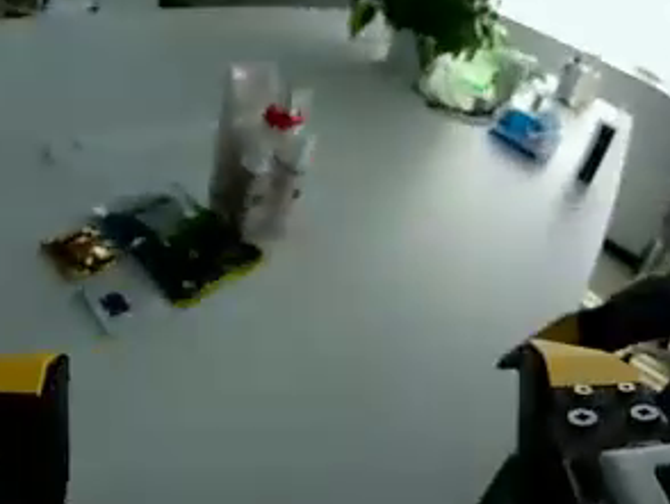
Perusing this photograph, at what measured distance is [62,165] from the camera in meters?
0.507

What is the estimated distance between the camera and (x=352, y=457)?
1.158 ft

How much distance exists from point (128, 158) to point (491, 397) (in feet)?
1.620

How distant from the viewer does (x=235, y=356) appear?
397 mm

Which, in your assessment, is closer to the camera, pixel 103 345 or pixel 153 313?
pixel 103 345

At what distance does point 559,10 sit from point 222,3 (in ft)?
7.743

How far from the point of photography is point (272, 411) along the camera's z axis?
366 mm

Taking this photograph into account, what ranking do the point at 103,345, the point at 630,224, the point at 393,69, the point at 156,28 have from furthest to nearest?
the point at 630,224 → the point at 393,69 → the point at 156,28 → the point at 103,345

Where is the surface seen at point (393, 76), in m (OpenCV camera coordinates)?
(0.147, -0.425, 1.128)

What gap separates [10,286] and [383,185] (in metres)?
0.502

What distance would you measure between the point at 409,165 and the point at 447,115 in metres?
0.318

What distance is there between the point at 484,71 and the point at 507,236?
70.8 centimetres

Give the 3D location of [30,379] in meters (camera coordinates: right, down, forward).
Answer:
(-0.064, 0.032, 0.089)

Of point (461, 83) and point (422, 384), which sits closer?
point (422, 384)

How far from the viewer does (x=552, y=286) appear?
60.1 cm

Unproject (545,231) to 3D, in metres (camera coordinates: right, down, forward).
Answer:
(0.330, -0.018, 0.713)

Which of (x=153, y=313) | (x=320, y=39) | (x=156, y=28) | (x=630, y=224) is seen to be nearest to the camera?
(x=153, y=313)

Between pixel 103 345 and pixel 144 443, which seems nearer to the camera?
pixel 144 443

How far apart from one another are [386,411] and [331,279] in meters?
0.161

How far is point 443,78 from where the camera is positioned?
1.055m

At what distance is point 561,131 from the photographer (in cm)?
117.5

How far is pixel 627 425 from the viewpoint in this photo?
7.8 cm

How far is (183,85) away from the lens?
2.530 feet
